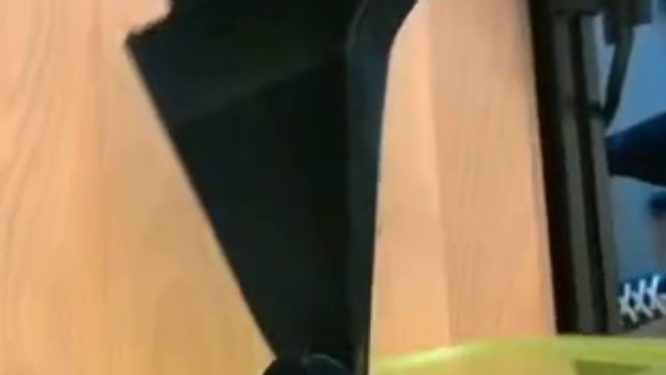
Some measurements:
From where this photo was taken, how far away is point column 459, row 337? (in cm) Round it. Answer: 30 centimetres.
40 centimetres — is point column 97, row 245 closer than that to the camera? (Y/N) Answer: Y.
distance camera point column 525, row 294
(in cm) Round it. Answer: 31 centimetres.
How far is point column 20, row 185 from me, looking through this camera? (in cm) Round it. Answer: 27 centimetres.
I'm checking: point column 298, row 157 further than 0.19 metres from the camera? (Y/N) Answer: N.
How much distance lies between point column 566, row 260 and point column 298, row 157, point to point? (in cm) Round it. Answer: 23 centimetres.
